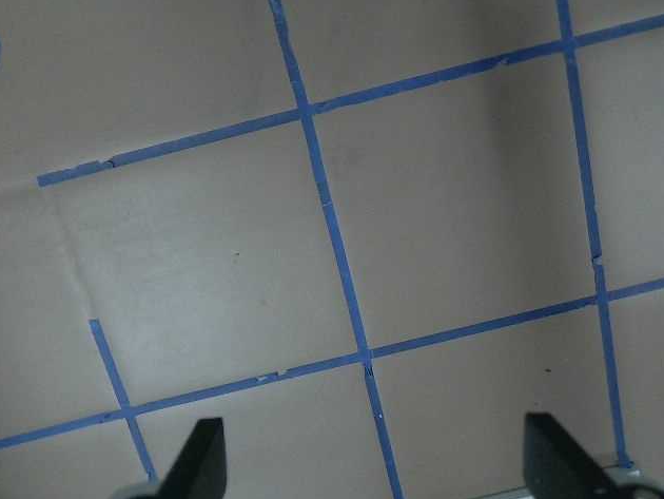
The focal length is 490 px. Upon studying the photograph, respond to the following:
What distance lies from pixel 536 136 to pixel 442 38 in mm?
122

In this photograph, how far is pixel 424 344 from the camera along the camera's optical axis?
48.0cm

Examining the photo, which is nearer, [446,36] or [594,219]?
[446,36]

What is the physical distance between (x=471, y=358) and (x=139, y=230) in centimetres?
34.2

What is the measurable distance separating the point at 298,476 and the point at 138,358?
0.205 meters

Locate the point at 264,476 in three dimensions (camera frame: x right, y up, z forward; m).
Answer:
(-0.071, -0.237, 0.511)

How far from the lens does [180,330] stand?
0.474 meters

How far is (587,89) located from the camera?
42.8 cm

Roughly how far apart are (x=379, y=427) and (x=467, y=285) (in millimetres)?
172

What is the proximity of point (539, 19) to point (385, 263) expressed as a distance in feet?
0.823

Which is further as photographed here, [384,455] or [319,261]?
[384,455]

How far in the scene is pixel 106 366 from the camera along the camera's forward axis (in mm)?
481

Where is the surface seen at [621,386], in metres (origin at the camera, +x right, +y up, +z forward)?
(0.295, -0.140, 0.492)

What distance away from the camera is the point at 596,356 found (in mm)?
484

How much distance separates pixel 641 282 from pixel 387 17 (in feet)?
1.135

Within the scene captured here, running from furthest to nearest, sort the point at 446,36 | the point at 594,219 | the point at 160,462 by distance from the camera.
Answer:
1. the point at 160,462
2. the point at 594,219
3. the point at 446,36

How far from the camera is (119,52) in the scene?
0.417 meters

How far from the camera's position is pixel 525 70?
1.389 feet

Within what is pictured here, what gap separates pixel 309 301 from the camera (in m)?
0.469

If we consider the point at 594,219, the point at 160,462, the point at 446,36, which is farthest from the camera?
the point at 160,462

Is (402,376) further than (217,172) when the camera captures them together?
Yes

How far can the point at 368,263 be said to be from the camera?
46.1cm

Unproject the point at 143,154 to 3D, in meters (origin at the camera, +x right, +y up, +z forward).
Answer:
(-0.168, 0.085, 0.436)
